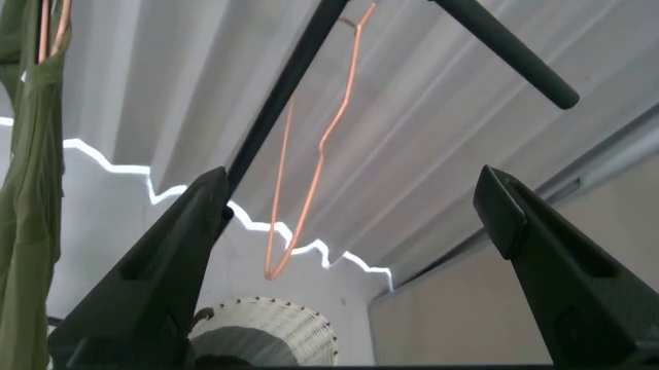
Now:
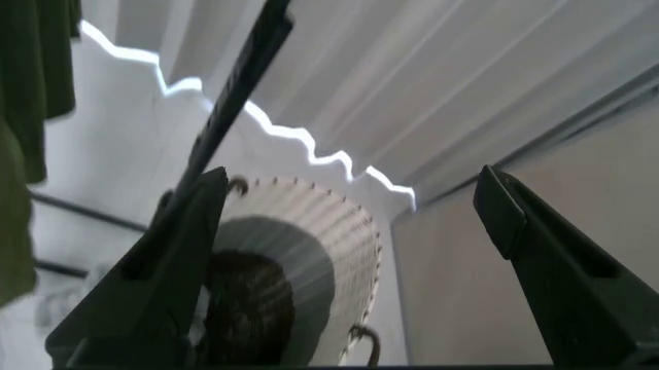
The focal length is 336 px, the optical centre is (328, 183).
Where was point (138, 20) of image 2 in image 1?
[132, 143]
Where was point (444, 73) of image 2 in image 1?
[398, 175]
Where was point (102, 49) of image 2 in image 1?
[97, 165]
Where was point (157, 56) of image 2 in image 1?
[148, 167]
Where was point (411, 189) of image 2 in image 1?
[387, 269]
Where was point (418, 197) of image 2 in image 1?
[394, 277]
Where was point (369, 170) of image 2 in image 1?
[345, 254]
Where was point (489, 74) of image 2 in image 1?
[437, 174]
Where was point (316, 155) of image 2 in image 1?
[294, 246]
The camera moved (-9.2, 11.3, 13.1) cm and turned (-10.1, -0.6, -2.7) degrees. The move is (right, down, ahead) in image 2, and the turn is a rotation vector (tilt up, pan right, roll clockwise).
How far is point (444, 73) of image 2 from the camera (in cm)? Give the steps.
Same point in image 1: (398, 175)
Lens distortion: small
With the camera's turn undone = (398, 175) rotated by (10.1, 0.6, 2.7) degrees = (405, 118)
Parallax in y = 118 - 73 = 45 px
Pixels from centre = 118 - 183 = -65 px
Depth = (focal length × move down - pixels from centre × move ahead) / parallax = (336 × 11.3 - (-65) × 13.1) / 45 = (3796.8 - (-851.5)) / 45 = 4648.3 / 45 = 103.3 cm
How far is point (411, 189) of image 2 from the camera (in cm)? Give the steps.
Same point in image 1: (387, 269)
Lens distortion: small
With the camera's turn undone = (387, 269) rotated by (10.1, 0.6, 2.7) degrees = (386, 211)
Parallax in x = 386 - 411 = -25 px
Pixels from centre = 386 - 328 = 58 px
Depth = (focal length × move right - pixels from centre × move ahead) / parallax = (336 × (-9.2) - 58 × 13.1) / (-25) = (-3091.2 - 759.8) / (-25) = -3851 / (-25) = 154.0 cm
